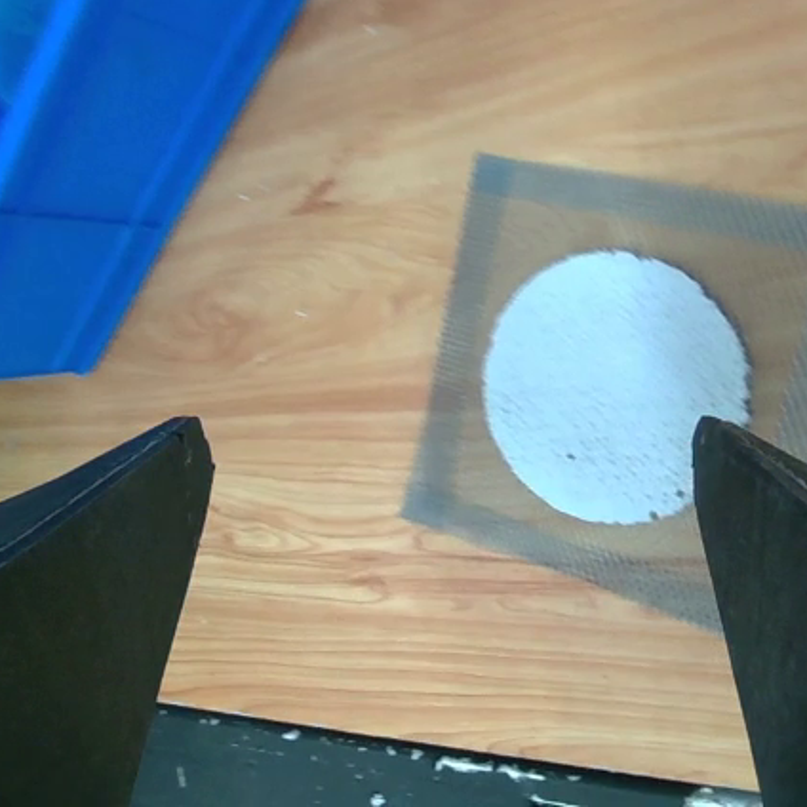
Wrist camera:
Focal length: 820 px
Coming at the white disc at (617,360) from the side nearest the gripper: is that from the left or right in the image?
left
Would cropping away the left half of this picture keep the blue bin at (23,141) in view?
no
When the white disc at (617,360) is dragged toward the photo's centre, which side of it leads, left or right?
left
